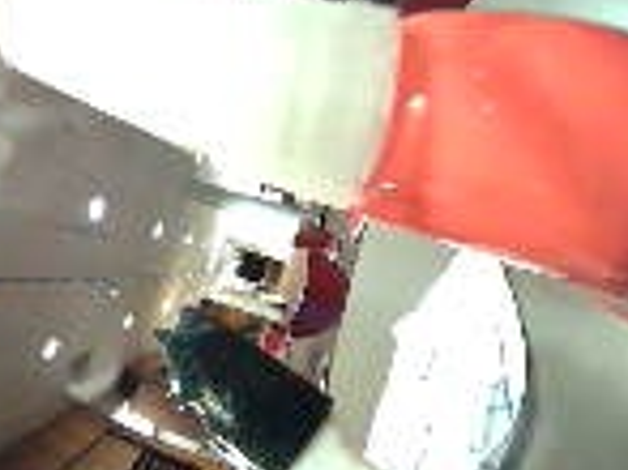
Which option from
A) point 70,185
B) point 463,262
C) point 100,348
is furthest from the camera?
point 100,348

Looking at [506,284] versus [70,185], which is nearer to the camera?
[506,284]

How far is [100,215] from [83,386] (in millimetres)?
2577

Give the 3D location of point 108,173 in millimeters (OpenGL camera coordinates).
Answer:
(-2237, 625, -3090)

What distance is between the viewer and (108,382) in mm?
4361

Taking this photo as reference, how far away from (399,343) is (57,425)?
15.795ft

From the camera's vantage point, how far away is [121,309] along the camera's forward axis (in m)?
4.27

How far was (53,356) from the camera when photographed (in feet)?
9.67

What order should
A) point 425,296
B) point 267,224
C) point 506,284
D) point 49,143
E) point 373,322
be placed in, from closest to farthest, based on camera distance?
point 506,284 → point 425,296 → point 373,322 → point 49,143 → point 267,224

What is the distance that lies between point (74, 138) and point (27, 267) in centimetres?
131.5

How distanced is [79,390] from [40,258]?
7.792 feet

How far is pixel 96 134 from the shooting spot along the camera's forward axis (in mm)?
2686

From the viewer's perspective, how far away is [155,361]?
19.012 ft

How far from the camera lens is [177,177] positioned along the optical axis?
4816 mm

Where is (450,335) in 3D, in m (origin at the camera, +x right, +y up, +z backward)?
(0.158, -0.116, -0.373)

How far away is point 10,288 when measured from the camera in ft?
6.92

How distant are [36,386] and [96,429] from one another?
1.18 m

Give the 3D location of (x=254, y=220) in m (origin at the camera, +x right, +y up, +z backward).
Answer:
(-1.129, 0.268, -6.270)

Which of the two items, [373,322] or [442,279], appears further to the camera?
[373,322]

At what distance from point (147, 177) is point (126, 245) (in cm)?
98.7

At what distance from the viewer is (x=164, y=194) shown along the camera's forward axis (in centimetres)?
455.5

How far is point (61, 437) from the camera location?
9.748 ft

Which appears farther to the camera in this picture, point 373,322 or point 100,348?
point 100,348
